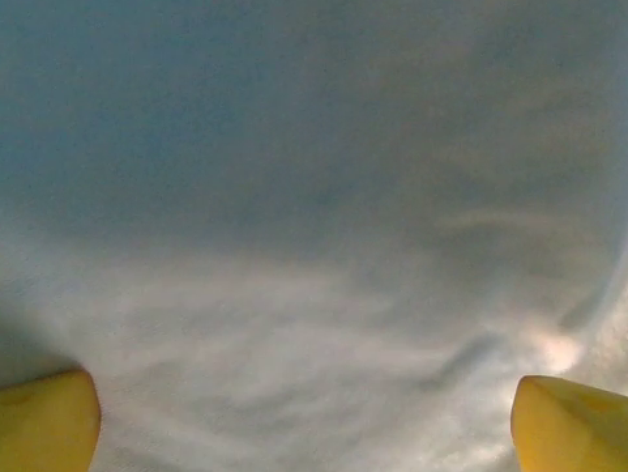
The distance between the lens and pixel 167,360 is 4 inches.
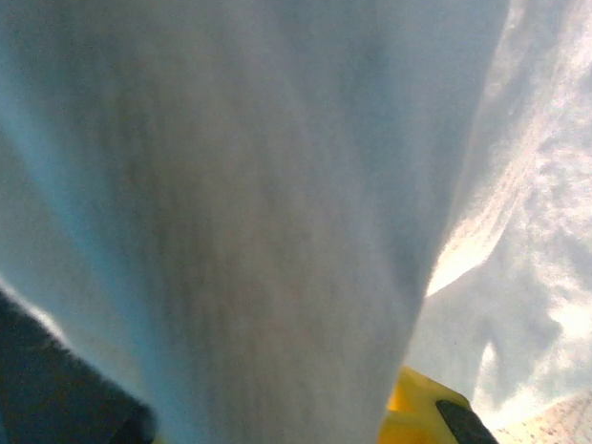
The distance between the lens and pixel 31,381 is 11 inches.
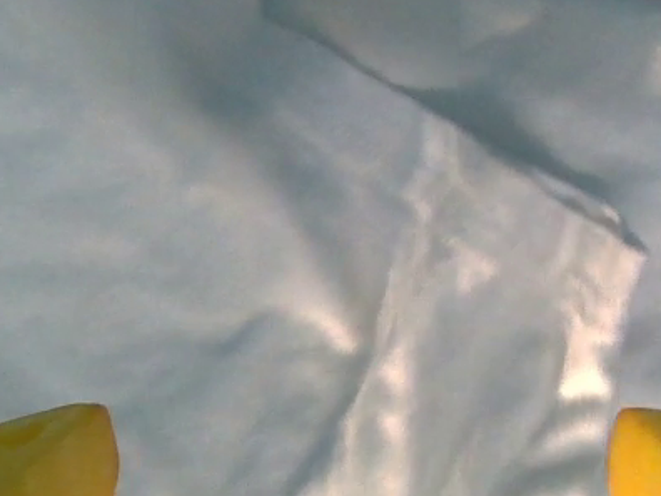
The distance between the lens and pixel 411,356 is 7 inches.
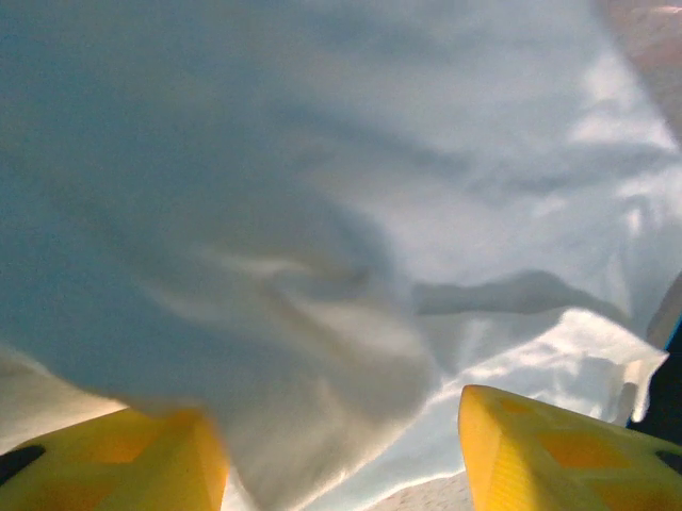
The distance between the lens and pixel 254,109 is 4 inches.
